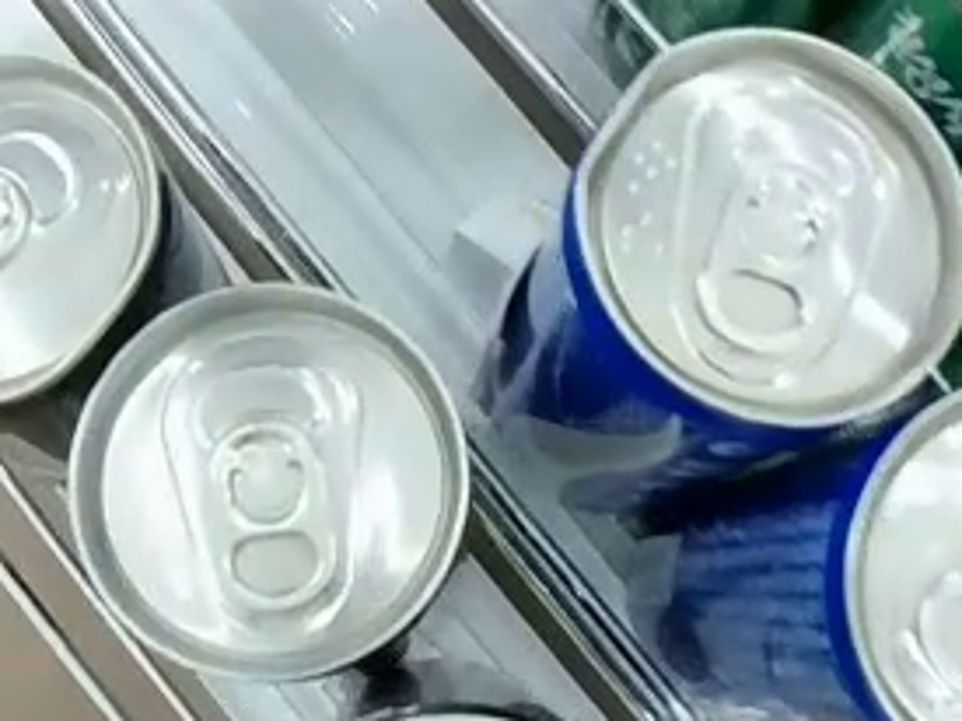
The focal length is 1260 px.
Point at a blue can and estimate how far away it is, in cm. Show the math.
Location: (746, 285)
Endpoints: (573, 183), (893, 403)
Size in pixels = sqrt((893 - 573)^2 + (403 - 183)^2) = 388 px
True size: about 4.8 cm
Depth = focal length * true size / size in pixels = 1260 * 4.8 / 388 = 15.6 cm
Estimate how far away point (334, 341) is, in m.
0.16
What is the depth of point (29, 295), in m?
0.16
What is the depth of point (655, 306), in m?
0.15
